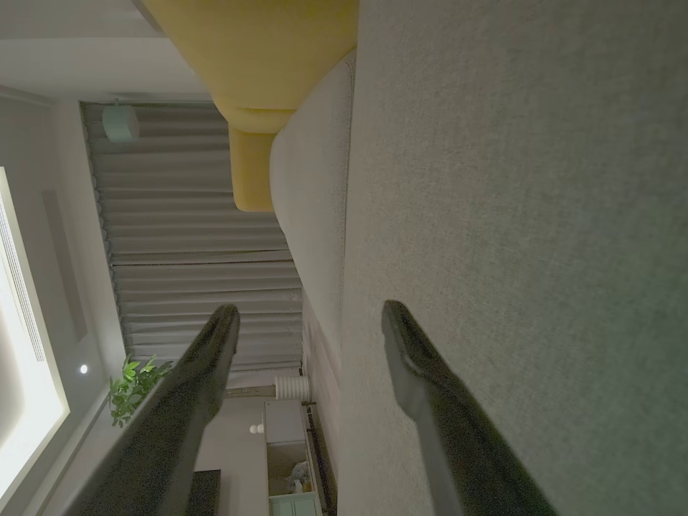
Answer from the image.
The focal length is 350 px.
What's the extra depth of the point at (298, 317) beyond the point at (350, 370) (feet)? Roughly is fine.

12 feet

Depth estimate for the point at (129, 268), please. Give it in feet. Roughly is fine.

11 feet

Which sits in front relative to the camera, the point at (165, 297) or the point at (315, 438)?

the point at (315, 438)

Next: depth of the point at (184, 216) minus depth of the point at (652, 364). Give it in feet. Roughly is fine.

11 feet

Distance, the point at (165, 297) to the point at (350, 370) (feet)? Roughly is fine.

12 feet

